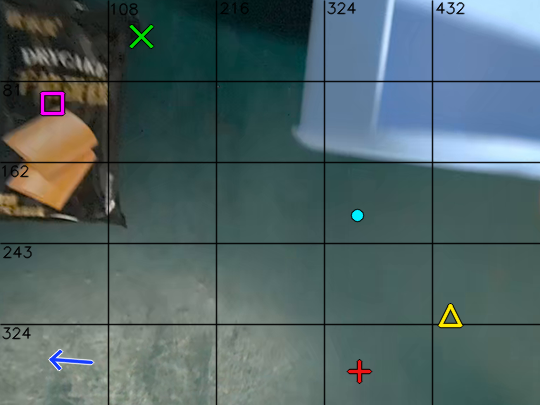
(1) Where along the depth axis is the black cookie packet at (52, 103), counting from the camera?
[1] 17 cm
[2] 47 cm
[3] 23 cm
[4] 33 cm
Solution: 1
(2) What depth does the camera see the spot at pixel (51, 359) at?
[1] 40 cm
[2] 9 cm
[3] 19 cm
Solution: 3
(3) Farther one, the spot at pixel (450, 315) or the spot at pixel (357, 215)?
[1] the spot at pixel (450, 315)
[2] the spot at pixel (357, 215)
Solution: 1
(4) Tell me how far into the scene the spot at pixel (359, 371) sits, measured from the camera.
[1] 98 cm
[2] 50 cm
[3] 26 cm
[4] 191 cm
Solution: 3
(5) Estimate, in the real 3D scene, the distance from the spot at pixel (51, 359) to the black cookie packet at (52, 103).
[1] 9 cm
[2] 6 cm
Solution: 1
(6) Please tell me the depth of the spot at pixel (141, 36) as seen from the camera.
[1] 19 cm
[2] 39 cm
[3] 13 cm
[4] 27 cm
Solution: 1
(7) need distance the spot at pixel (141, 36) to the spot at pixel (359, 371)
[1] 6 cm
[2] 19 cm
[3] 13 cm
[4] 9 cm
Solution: 2
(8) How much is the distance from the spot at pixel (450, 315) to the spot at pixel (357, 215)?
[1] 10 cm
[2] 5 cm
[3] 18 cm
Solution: 1
